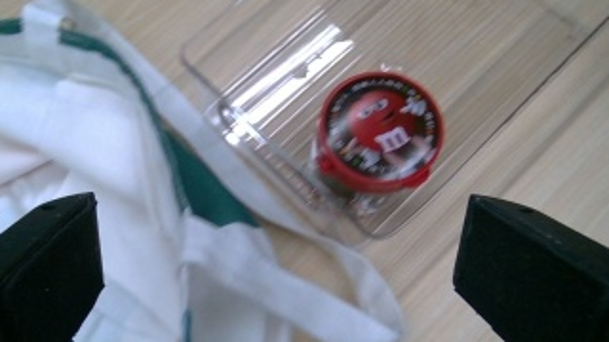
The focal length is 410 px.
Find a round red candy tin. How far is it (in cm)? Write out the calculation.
Position in the image: (379, 139)
Endpoints: (318, 133), (442, 133)
Span in pixels = 442 − 318 = 124 px
Actual span ≈ 6.3 cm
Depth = focal length × actual span ÷ span in pixels = 410 × 6.3 ÷ 124 = 20.8 cm
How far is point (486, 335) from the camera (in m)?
0.263
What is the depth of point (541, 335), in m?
0.075
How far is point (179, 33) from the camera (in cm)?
33.0
